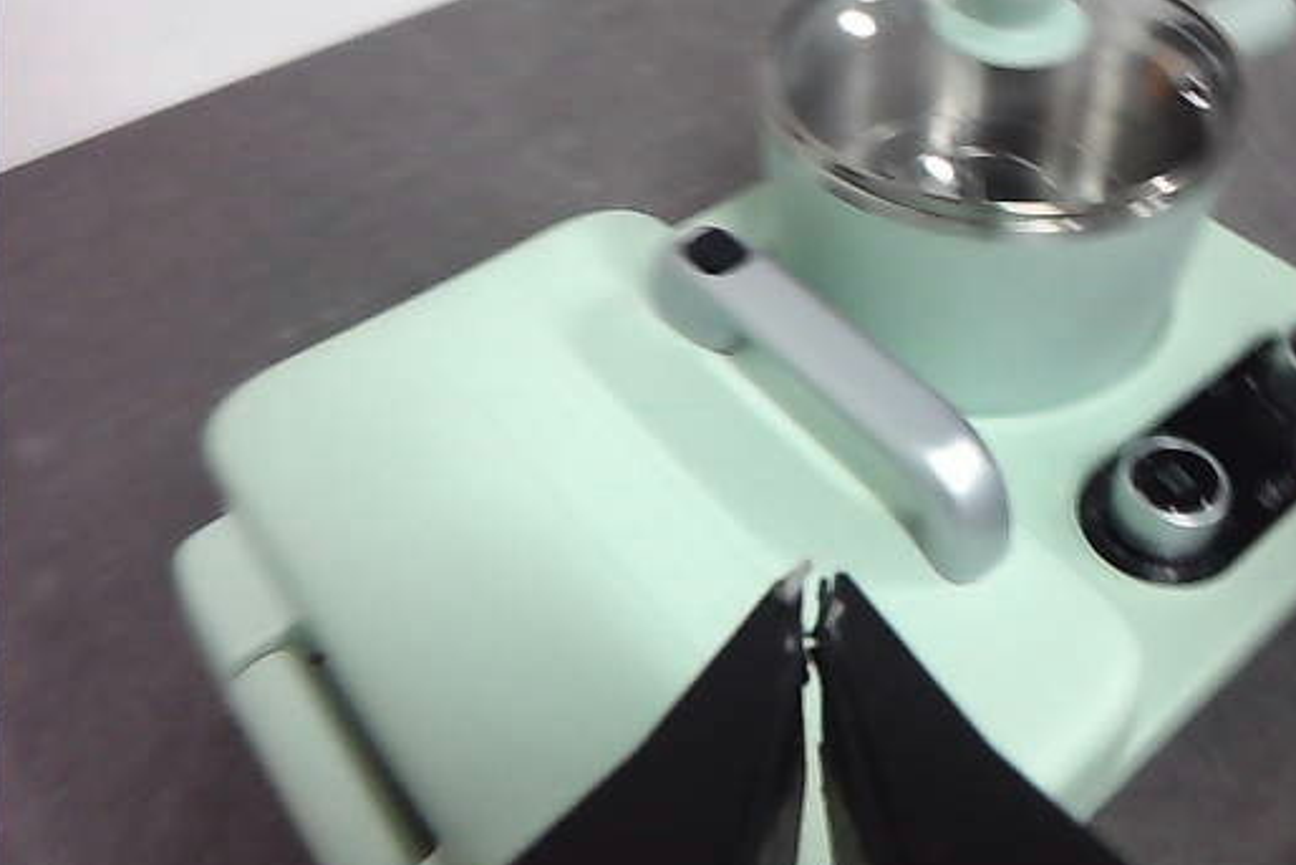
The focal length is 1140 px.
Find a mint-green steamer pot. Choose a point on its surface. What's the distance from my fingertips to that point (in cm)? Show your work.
Where the fingertips would meet: pixel (821, 614), depth ≈ 12.3 cm
Mint-green steamer pot: pixel (1004, 223), depth ≈ 32.9 cm
Ahead = object depth - fingertip depth = 32.9 - 12.3 = 20.6 cm
Right of the fingertips ≈ 5.4 cm
Down from the fingertips ≈ -6.3 cm
Total distance = sqrt(ahead^2 + right^2 + down^2) = sqrt(20.6^2 + 5.4^2 + (-6.3)^2) = 22.2 cm
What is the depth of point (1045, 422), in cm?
38.6
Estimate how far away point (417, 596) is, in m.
0.31
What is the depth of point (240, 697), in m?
0.31
